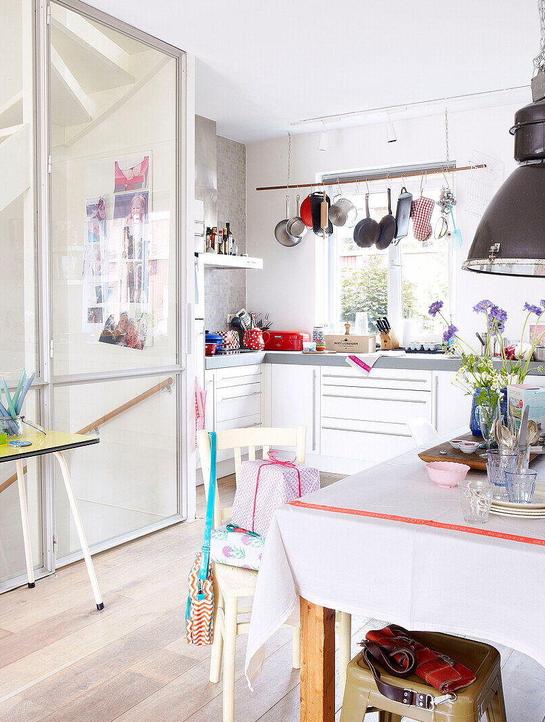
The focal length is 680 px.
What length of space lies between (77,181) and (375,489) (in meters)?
2.27

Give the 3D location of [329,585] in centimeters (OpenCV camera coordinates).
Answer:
(13, 52, 158)

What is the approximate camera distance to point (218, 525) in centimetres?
223

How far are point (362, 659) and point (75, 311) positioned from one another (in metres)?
2.28

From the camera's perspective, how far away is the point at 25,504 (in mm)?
2968

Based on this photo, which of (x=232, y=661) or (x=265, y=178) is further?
(x=265, y=178)

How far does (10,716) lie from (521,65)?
4275 millimetres

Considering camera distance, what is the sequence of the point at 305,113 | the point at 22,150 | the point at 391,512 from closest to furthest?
the point at 391,512 → the point at 22,150 → the point at 305,113

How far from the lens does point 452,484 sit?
1.84 metres

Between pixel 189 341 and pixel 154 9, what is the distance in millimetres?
1760

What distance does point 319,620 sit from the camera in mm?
1618

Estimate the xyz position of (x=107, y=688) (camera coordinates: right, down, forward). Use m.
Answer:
(-0.54, 1.07, 2.21)

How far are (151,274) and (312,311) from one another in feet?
7.49

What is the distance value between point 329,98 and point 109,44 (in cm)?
180

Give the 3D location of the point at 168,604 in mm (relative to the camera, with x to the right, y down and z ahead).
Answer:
(-443, 1035, 2877)

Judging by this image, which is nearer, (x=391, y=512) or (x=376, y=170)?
(x=391, y=512)

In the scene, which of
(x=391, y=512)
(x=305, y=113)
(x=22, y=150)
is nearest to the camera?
(x=391, y=512)

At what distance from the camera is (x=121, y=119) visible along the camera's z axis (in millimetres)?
3537

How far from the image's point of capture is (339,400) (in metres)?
5.06

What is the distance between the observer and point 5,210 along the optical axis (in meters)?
2.96

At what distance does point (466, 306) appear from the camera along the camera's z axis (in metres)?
5.16

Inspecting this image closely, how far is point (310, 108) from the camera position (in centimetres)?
501

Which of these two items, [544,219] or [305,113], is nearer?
[544,219]
